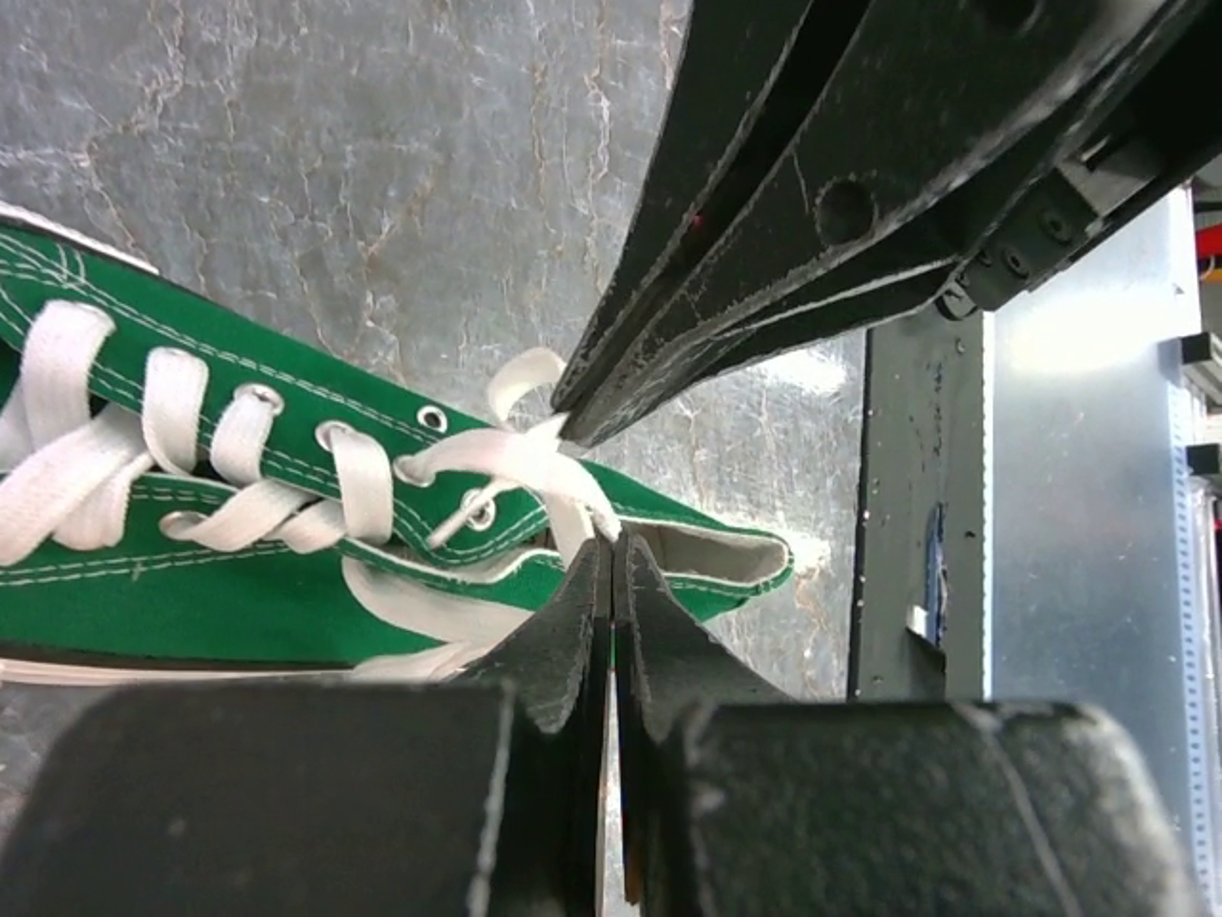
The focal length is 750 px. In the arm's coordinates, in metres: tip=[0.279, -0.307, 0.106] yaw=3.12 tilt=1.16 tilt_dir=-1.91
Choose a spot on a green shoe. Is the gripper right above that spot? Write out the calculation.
Green shoe: at (231, 505)
Where the gripper would land: (523, 561)
Error right in the picture ≈ -0.064 m
Error up in the picture ≈ 0.009 m
Picture right, in the arm's axes = (cos(yaw), sin(yaw)) = (cos(3.12), sin(3.12)) = (-1.000, 0.022)
Picture up, in the arm's axes = (-sin(yaw), cos(yaw)) = (-0.022, -1.000)
Move = error right × picture right + error up × picture up = -0.064 × (-1.000, 0.022) + 0.009 × (-0.022, -1.000) = (0.064, -0.010) m
Target = tip + move = (0.279, -0.307) + (0.064, -0.010) = (0.343, -0.317) m
Distance to move = √(0.064² + (-0.010)²) = 0.065 m
Lined up (within 0.02 m)? 0.065 ≥ 0.02, so no
